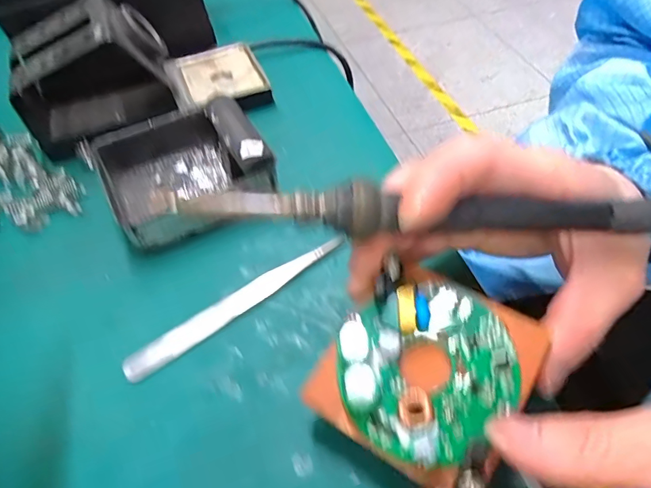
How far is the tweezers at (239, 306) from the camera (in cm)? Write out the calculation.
Edge pixels: (124, 375), (344, 236)
True size parallel to the image plane ≈ 13.4 cm
Size in the image = √((344 - 124)² + (375 - 236)²) = 260 px
Focal length ≈ 440 px
Depth = focal length × true size / size in the image = 440 × 13.4 / 260 = 22.7 cm
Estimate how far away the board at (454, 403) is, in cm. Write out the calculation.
Edge pixels: (428, 282), (428, 468)
True size parallel to the image plane ≈ 6.8 cm
Size in the image = 468 - 282 = 186 px
Depth = focal length × true size / size in the image = 440 × 6.8 / 186 = 16.1 cm
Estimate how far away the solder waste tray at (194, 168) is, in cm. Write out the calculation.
Edge pixels: (108, 201), (266, 143)
True size parallel to the image plane ≈ 10.1 cm
Size in the image = √((266 - 108)² + (201 - 143)²) = 168 px
Depth = focal length × true size / size in the image = 440 × 10.1 / 168 = 26.5 cm
